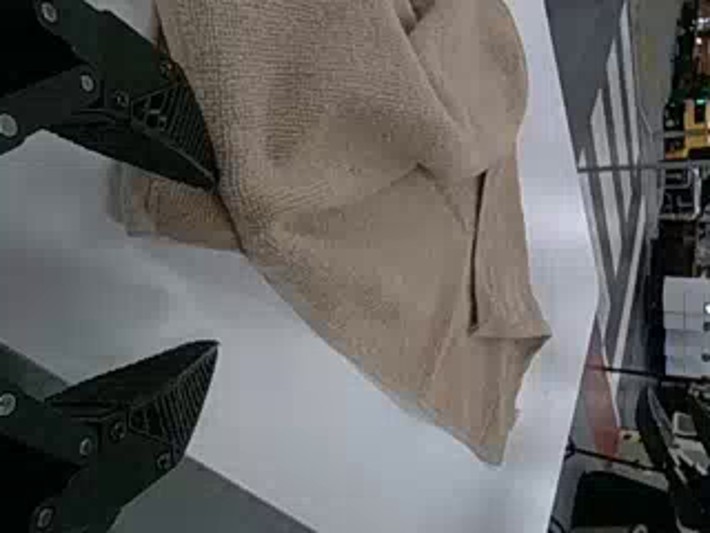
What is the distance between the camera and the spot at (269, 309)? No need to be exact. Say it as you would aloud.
twenty-five centimetres
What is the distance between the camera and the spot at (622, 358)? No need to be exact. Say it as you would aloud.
five hundred ninety-four centimetres
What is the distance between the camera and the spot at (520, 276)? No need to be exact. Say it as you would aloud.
forty-eight centimetres
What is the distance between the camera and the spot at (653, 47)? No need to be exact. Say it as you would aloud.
six hundred sixty-nine centimetres
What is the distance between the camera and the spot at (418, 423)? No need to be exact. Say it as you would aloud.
thirty-seven centimetres
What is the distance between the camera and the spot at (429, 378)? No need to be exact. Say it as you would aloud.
thirty-seven centimetres
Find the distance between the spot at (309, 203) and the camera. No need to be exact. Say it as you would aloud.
twenty-one centimetres
